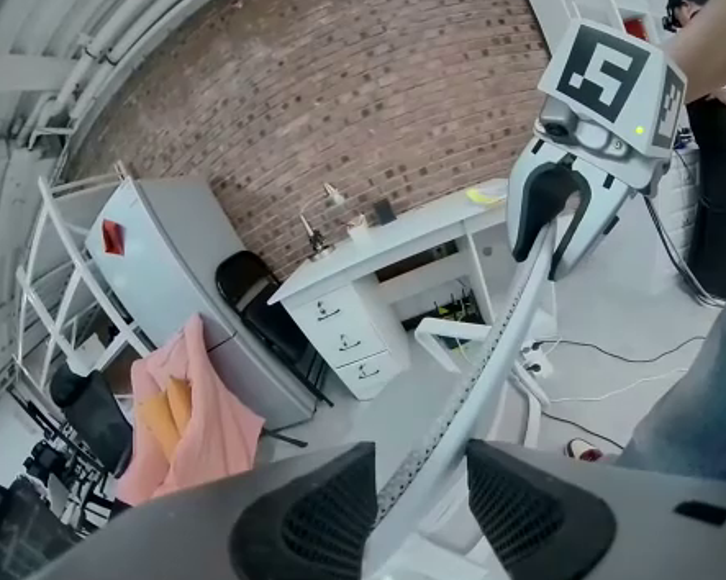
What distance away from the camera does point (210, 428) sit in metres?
0.829

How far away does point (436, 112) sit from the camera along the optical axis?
3.811ft

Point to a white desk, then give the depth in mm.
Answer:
(421, 226), 960 mm

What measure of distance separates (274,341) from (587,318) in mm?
1638

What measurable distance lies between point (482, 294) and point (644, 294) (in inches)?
38.66

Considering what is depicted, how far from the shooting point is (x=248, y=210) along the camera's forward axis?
1498 millimetres

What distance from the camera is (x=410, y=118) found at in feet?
3.922

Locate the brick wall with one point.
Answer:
(300, 92)

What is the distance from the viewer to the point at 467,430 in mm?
89

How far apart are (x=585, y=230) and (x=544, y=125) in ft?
0.290

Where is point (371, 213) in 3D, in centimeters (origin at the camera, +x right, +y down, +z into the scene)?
(4.0, -44.6, 144.0)

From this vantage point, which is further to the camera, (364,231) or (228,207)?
(228,207)

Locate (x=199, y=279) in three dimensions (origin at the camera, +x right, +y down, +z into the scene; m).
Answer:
(-0.747, -0.059, 1.077)

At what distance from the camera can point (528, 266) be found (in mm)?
171

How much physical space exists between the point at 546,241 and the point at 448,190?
51.49 inches

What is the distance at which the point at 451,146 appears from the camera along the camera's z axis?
4.028 feet

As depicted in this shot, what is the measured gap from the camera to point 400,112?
3.898 feet

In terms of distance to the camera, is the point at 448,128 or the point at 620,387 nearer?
the point at 620,387

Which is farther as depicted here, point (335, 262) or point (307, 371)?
point (307, 371)
